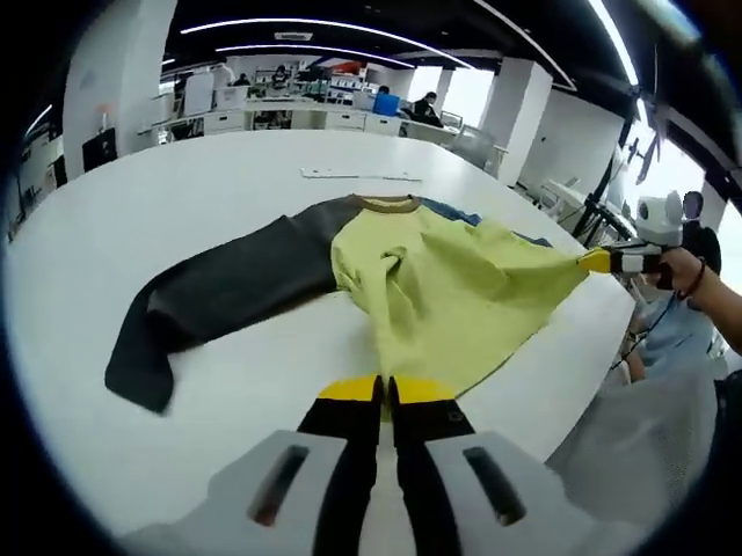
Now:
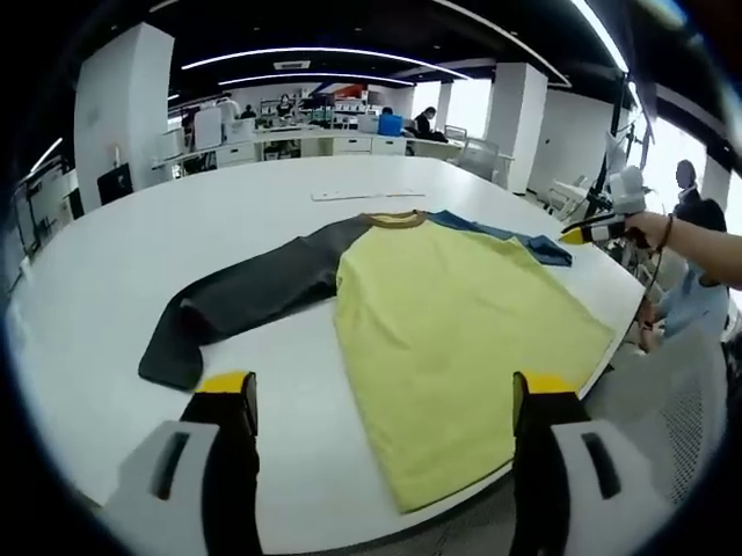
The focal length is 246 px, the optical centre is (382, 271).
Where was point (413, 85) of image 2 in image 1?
[413, 67]
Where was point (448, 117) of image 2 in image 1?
[444, 103]
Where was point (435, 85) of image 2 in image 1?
[436, 70]
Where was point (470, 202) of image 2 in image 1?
[462, 190]
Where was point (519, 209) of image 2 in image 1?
[515, 204]
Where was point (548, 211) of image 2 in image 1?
[537, 207]
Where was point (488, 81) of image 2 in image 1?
[491, 73]
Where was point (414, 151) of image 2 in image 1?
[407, 132]
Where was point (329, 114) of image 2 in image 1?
[324, 87]
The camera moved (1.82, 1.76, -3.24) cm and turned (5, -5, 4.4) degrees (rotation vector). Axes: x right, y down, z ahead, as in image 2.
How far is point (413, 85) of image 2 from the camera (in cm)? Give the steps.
In image 1: (413, 67)
Lens distortion: too large to triangulate
Depth ~ 585.7 cm
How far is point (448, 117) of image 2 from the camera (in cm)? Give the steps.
In image 1: (444, 103)
Lens distortion: too large to triangulate
Depth ~ 551.3 cm
